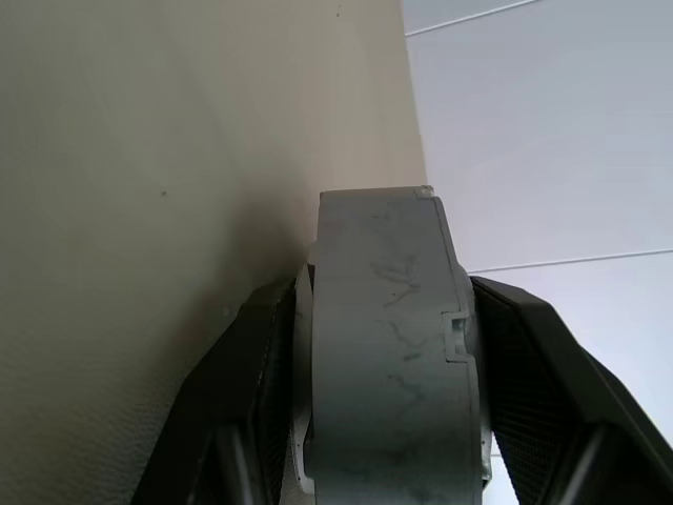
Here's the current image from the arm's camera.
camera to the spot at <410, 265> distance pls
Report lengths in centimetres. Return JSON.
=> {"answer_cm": 8.4}
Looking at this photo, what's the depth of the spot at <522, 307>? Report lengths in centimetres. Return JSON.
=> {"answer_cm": 7.3}
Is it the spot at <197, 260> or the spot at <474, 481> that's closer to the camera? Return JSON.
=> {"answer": "spot at <474, 481>"}
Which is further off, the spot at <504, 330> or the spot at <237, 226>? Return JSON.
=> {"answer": "spot at <237, 226>"}
